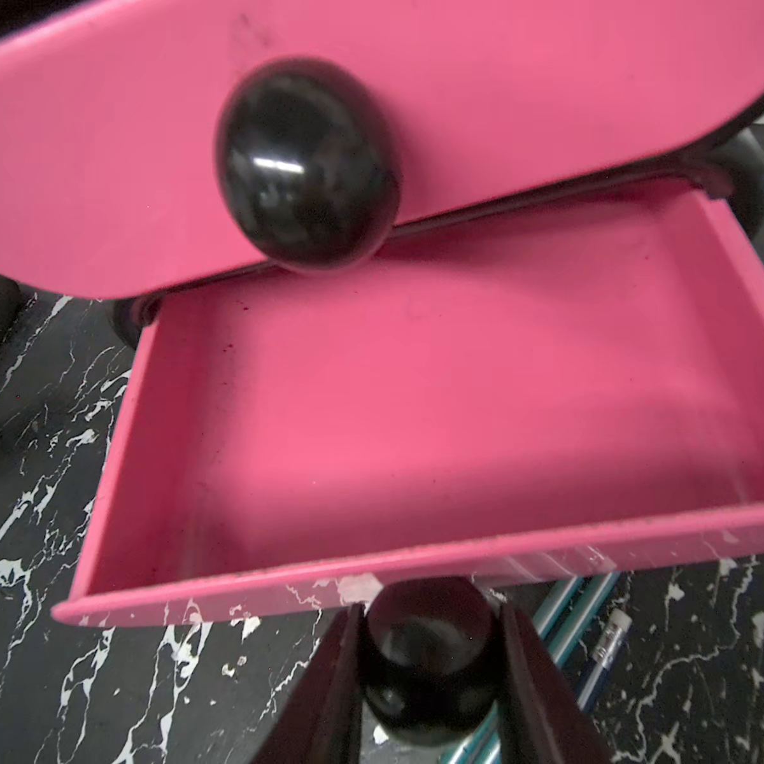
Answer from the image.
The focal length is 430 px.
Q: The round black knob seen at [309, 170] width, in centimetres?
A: 3.0 cm
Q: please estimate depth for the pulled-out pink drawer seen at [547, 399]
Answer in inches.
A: 4.9 in
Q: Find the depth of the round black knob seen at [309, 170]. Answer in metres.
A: 0.069 m
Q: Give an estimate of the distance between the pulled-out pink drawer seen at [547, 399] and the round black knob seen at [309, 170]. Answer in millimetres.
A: 84 mm
